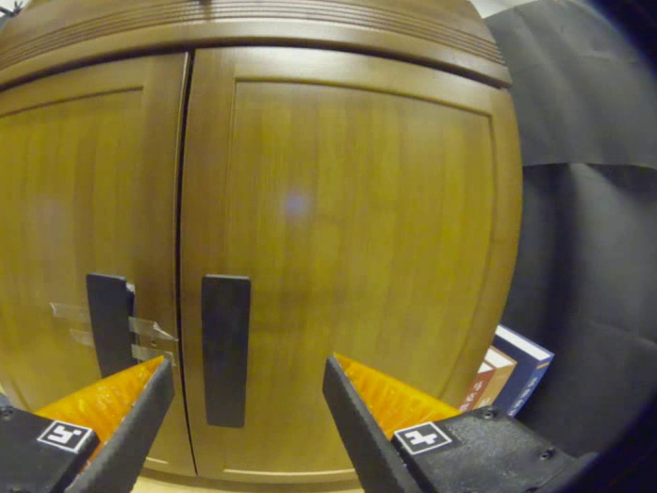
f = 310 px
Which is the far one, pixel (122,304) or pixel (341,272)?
pixel (341,272)
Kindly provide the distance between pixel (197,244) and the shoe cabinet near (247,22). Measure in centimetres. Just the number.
20.0
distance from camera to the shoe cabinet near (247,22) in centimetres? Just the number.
16.4
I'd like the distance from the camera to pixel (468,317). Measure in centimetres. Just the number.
24.4
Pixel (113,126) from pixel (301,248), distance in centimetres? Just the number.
17.4
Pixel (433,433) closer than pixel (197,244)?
Yes
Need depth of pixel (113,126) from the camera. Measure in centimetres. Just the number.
16.3
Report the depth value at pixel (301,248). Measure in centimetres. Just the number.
20.6
